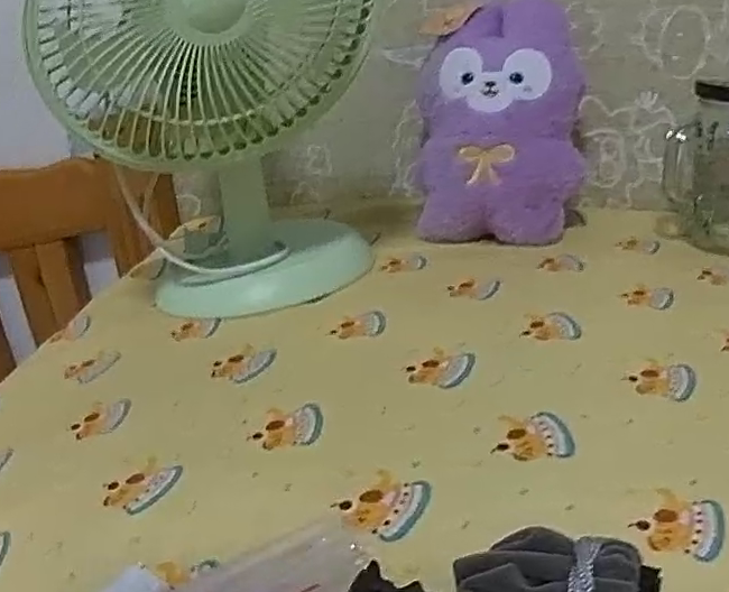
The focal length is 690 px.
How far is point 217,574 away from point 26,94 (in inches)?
27.16

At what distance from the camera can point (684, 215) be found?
1.732ft

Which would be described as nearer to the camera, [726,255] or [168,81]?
[168,81]

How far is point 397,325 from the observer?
42.4 centimetres

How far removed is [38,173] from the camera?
0.712 metres

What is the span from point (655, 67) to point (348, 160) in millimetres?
300

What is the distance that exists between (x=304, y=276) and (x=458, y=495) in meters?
0.259

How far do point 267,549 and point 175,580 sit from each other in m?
0.054

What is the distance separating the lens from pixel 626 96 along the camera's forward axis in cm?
58.9

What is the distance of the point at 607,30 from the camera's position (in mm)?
572

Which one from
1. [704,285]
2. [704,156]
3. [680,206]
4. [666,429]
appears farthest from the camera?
[680,206]

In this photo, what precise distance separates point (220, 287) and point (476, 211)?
20.7cm

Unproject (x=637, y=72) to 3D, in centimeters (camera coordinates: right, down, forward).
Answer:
(23.4, -21.7, 57.8)

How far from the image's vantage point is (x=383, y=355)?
0.387 m

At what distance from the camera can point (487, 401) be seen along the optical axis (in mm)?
327

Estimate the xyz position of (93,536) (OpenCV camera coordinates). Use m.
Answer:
(-0.120, 0.095, 0.269)

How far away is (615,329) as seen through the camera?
15.28 inches

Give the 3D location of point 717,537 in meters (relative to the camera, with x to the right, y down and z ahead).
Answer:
(0.129, 0.085, 0.219)

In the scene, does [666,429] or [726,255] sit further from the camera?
[726,255]

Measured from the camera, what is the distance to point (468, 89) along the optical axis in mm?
540

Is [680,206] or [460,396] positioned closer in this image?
[460,396]

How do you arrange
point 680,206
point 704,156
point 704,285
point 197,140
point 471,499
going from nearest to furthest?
1. point 471,499
2. point 197,140
3. point 704,285
4. point 704,156
5. point 680,206

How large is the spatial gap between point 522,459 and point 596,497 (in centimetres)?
3.9
